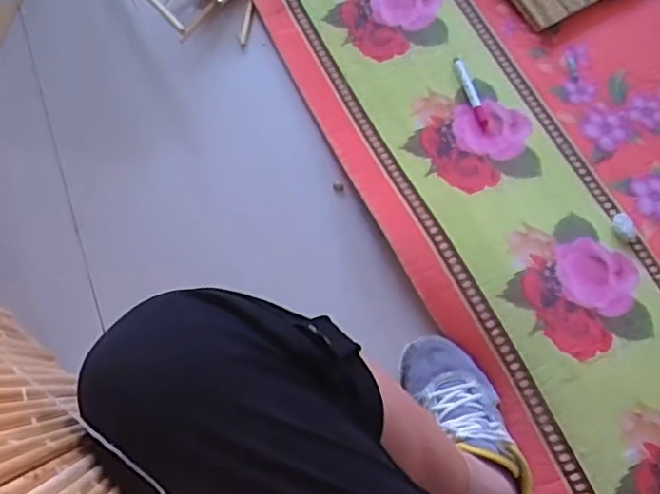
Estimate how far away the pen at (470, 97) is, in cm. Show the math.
Edges: (455, 58), (487, 129)
Actual size across the line of sight ≈ 10.5 cm
Size in the image = √((487 - 455)² + (129 - 58)²) = 78 px
Focal length ≈ 630 px
Depth = focal length · actual size / size in the image = 630 · 10.5 / 78 = 84.8 cm
